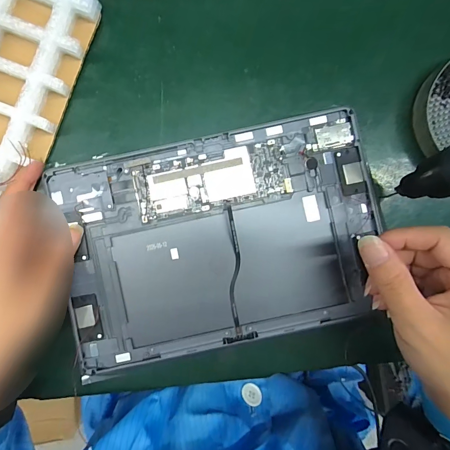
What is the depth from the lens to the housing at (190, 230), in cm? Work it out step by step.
Edges: (73, 284), (381, 219)
Real size across the line of sight ~ 25.3 cm
Size in pixels = sqrt((381 - 73)**2 + (284 - 219)**2) = 315 px
Focal length ~ 310 px
Depth = focal length * real size / size in pixels = 310 * 25.3 / 315 = 24.9 cm
